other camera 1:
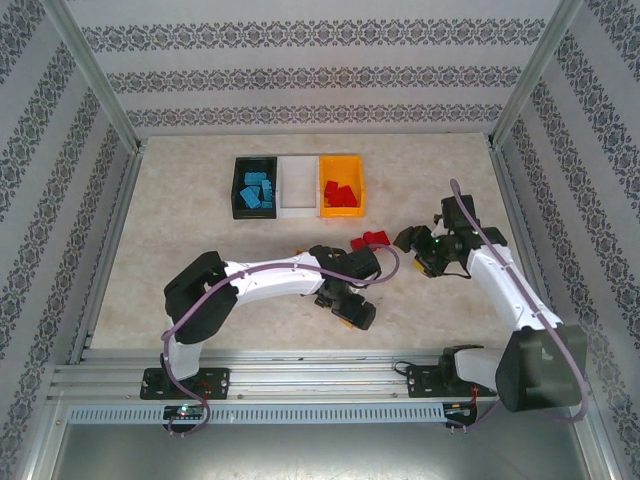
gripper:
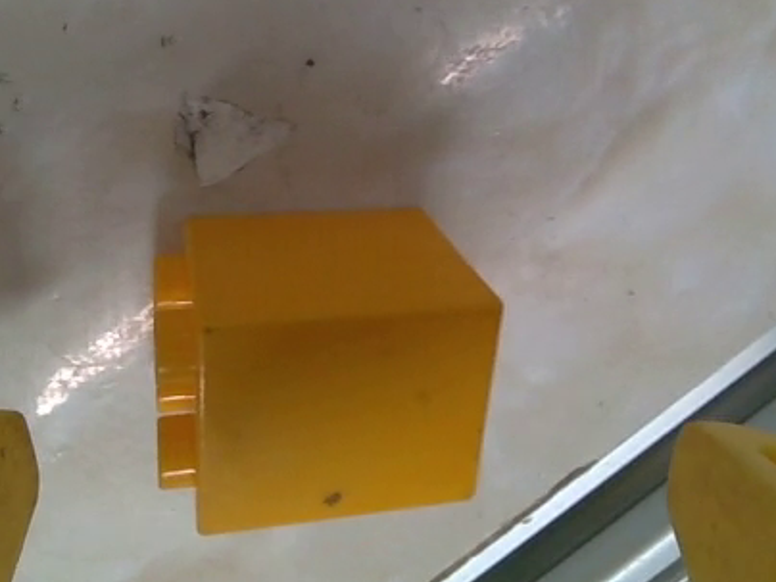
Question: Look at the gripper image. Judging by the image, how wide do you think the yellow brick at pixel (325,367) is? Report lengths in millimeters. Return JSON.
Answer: {"value_mm": 43}

